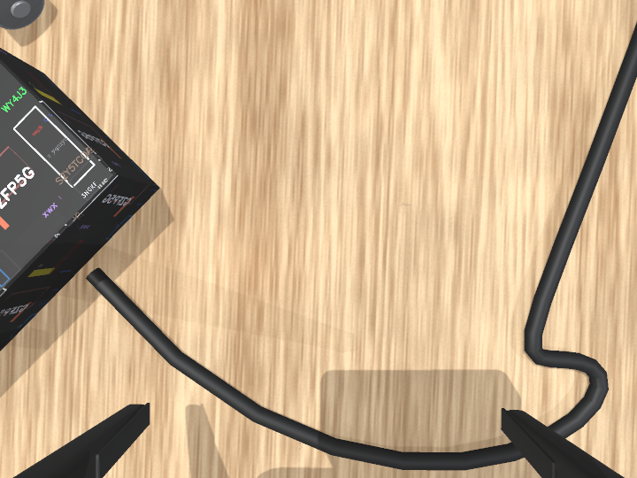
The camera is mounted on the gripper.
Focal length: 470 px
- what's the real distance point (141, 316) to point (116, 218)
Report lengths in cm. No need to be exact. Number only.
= 4
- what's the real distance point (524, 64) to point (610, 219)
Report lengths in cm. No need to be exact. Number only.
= 7
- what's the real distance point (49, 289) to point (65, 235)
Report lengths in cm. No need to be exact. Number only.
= 4
